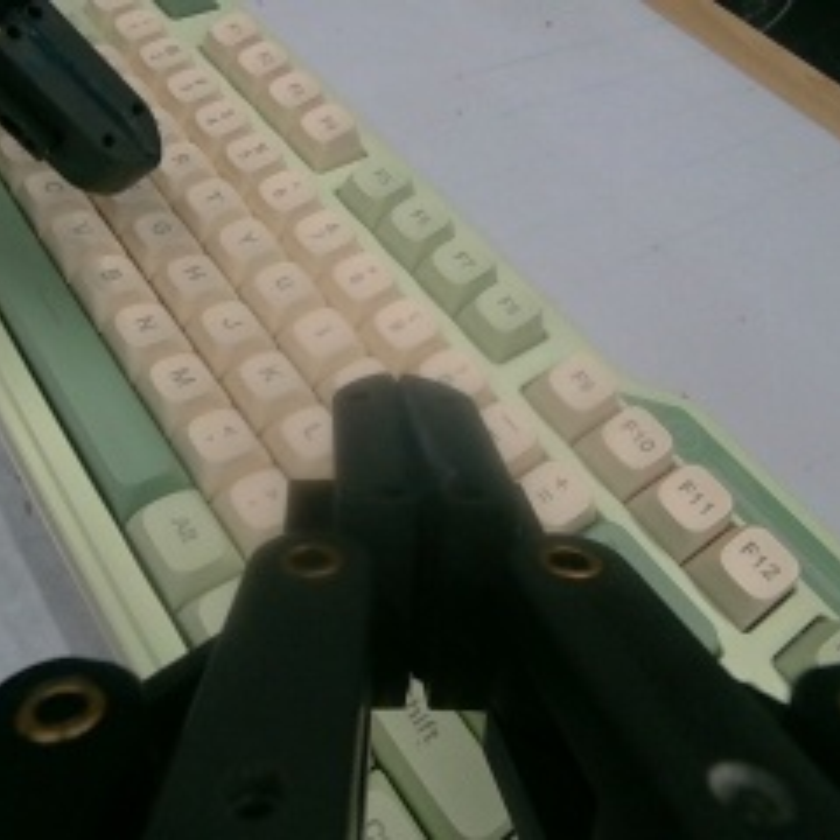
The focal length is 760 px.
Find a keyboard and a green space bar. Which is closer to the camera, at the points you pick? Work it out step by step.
Keyboard: at (169, 309), depth ~ 20.1 cm
Green space bar: at (103, 411), depth ~ 17.5 cm
Depths: 17.5 < 20.1
Closer to the camera: green space bar
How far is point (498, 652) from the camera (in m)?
0.078
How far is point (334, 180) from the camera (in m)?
0.235
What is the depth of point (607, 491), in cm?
18.1
